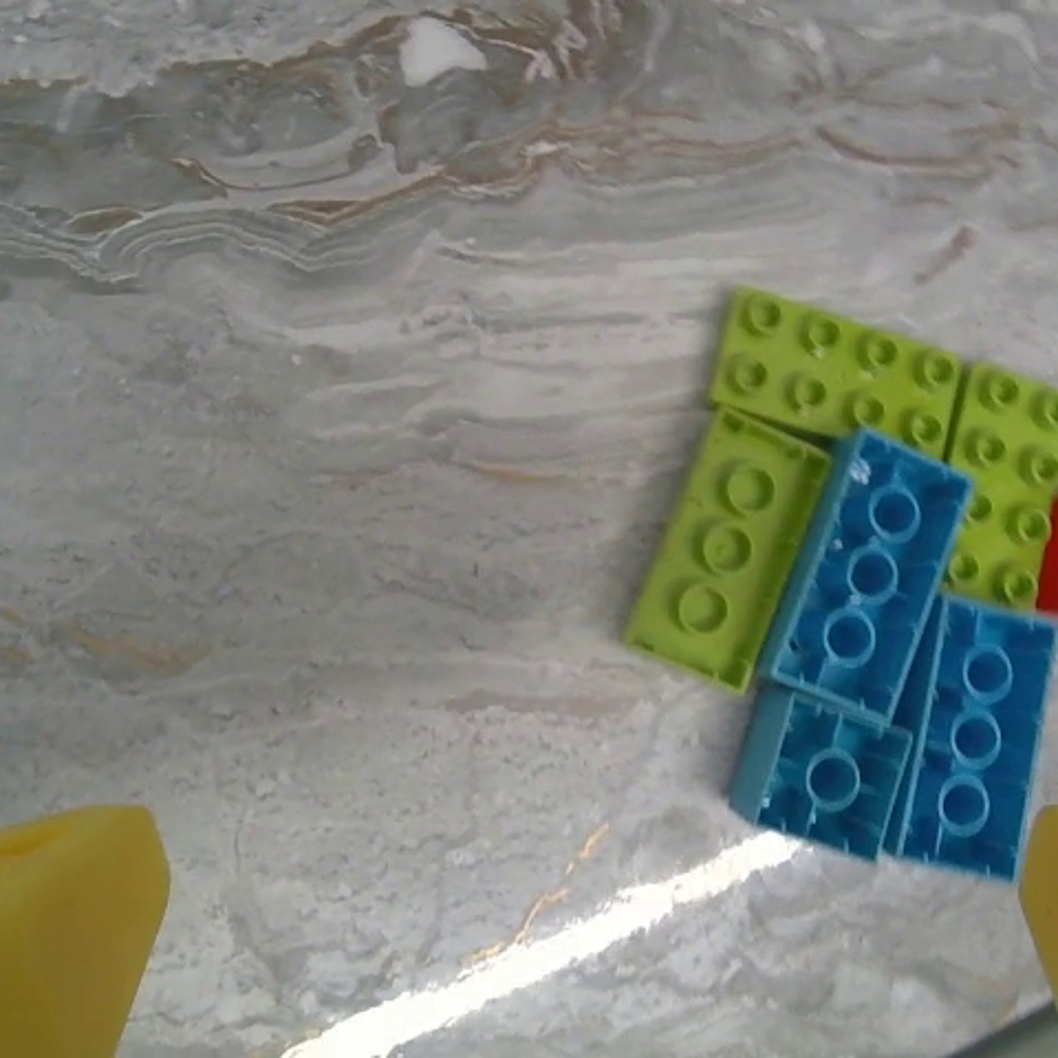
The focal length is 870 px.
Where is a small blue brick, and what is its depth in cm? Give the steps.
Location: (968, 799)
Endpoints: (952, 866), (1000, 611)
Size in pixels = √((1000 - 952)² + (866 - 611)²) = 259 px
True size ≈ 6.2 cm
Depth = focal length · true size / size in pixels = 870 · 6.2 / 259 = 20.8 cm
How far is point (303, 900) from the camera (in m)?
0.202
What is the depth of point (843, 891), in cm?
22.1
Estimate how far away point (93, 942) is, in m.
0.082
